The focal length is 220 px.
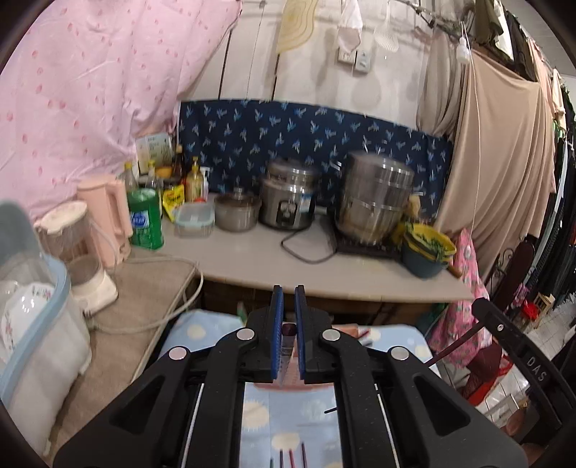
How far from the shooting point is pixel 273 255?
2.458 feet

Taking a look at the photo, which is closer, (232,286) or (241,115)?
(232,286)

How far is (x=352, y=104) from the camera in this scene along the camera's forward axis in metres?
0.984

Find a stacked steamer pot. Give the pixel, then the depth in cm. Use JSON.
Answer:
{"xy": [374, 202], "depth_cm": 72.2}

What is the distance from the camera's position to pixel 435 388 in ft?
0.142

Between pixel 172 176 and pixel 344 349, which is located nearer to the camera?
pixel 344 349

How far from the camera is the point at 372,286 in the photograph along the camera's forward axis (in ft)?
2.223

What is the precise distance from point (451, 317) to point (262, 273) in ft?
2.890

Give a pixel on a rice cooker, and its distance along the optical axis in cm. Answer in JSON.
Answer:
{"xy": [288, 205], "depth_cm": 83.5}

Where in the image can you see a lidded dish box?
[32,313]

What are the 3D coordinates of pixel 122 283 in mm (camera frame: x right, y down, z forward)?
(-440, 132, 455)

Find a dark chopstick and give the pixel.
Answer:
[289,329]

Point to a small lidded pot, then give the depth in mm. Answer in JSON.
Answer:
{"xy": [236, 212], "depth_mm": 799}

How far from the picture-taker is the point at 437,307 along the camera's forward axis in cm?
83.1

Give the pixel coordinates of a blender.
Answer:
(83, 259)

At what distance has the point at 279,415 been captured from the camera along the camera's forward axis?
31.8 centimetres

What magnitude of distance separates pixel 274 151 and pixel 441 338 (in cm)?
123.7

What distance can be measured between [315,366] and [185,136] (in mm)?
1209

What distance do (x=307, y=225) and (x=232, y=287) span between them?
1.323ft

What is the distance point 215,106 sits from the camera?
2.991 ft

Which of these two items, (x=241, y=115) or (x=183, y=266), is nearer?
(x=183, y=266)

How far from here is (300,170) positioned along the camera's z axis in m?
0.804

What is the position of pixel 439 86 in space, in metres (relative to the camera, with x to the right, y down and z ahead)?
(0.811, -0.792, 0.788)
